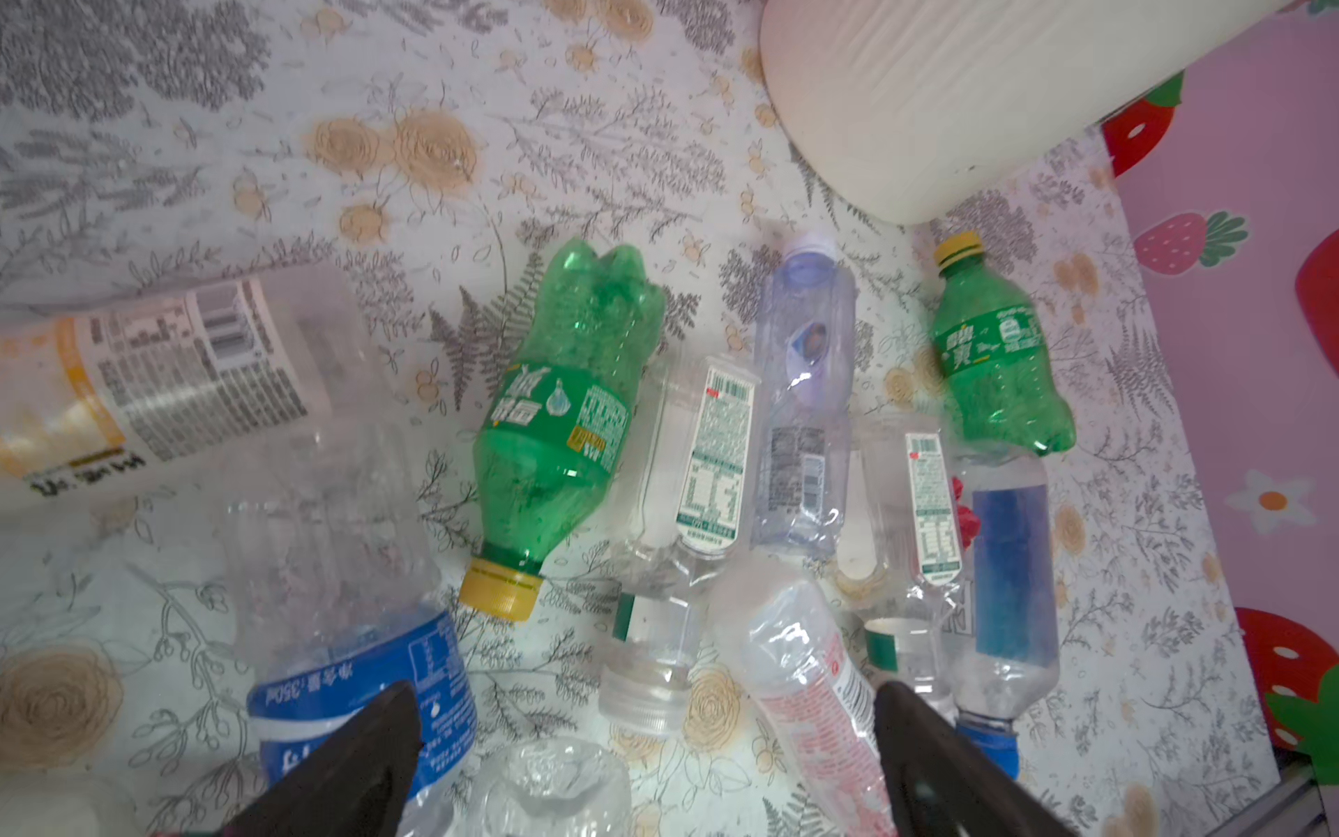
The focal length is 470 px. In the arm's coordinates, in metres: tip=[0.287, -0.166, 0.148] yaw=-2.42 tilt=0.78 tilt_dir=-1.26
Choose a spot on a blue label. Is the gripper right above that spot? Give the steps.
Blue label: pixel (328, 692)
Where the gripper would land: (534, 623)
Offset right in the picture ≈ -0.070 m
Offset up in the picture ≈ -0.009 m
Picture right, in the arm's axes = (cos(yaw), sin(yaw)) = (cos(-2.42), sin(-2.42)) = (-0.751, -0.661)
Picture up, in the arm's axes = (-sin(yaw), cos(yaw)) = (0.661, -0.751)
Move = offset right × picture right + offset up × picture up = -0.070 × (-0.751, -0.661) + (-0.009) × (0.661, -0.751) = (0.047, 0.053) m
New position = tip + move = (0.287, -0.166) + (0.047, 0.053) = (0.334, -0.113) m
Length of the move = √(0.047² + 0.053²) = 0.071 m
Lined up (within 0.02 m)? 0.071 ≥ 0.02, so no
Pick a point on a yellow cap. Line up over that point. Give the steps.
Yellow cap: pixel (499, 591)
Where the gripper would land: (534, 623)
Offset right in the picture ≈ -0.021 m
Offset up in the picture ≈ 0.017 m
Picture right, in the arm's axes = (cos(yaw), sin(yaw)) = (cos(-2.42), sin(-2.42)) = (-0.751, -0.661)
Picture up, in the arm's axes = (-sin(yaw), cos(yaw)) = (0.661, -0.751)
Move = offset right × picture right + offset up × picture up = -0.021 × (-0.751, -0.661) + 0.017 × (0.661, -0.751) = (0.027, 0.001) m
New position = tip + move = (0.287, -0.166) + (0.027, 0.001) = (0.314, -0.165) m
Length of the move = √(0.027² + 0.001²) = 0.027 m
Lined up already (within 0.02 m)? 0.027 ≥ 0.02, so no
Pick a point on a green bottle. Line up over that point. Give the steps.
Green bottle: pixel (560, 413)
Where the gripper would land: (534, 623)
Offset right in the picture ≈ -0.004 m
Offset up in the picture ≈ 0.081 m
Picture right, in the arm's axes = (cos(yaw), sin(yaw)) = (cos(-2.42), sin(-2.42)) = (-0.751, -0.661)
Picture up, in the arm's axes = (-sin(yaw), cos(yaw)) = (0.661, -0.751)
Move = offset right × picture right + offset up × picture up = -0.004 × (-0.751, -0.661) + 0.081 × (0.661, -0.751) = (0.057, -0.058) m
New position = tip + move = (0.287, -0.166) + (0.057, -0.058) = (0.344, -0.224) m
Length of the move = √(0.057² + (-0.058)²) = 0.081 m
Lined up already (within 0.02 m)? 0.081 ≥ 0.02, so no
